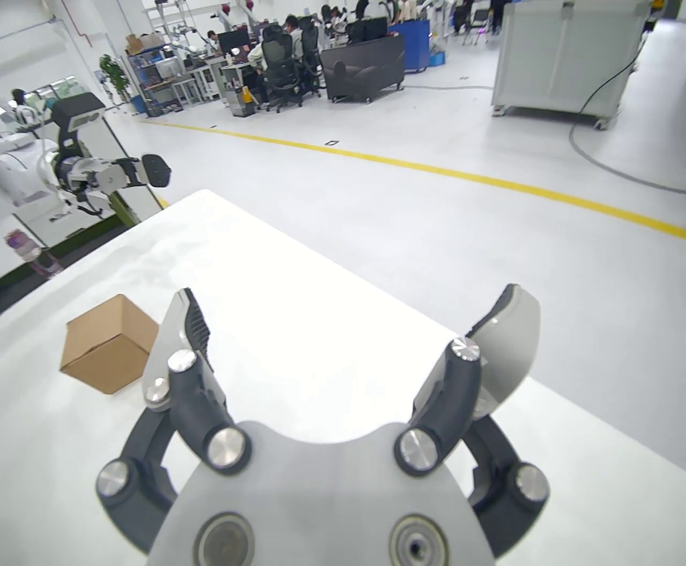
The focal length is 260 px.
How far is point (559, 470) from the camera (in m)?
0.192
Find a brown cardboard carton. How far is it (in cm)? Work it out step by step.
Location: (108, 344)
Edge pixels: (87, 383), (129, 300)
Span in the image = √((129 − 87)² + (383 − 300)²) = 93 px
Actual span ≈ 11.2 cm
Distance from the camera = focal length × actual span / span in the image = 260 × 11.2 / 93 = 31.3 cm
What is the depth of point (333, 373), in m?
0.294
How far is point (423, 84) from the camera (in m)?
3.385
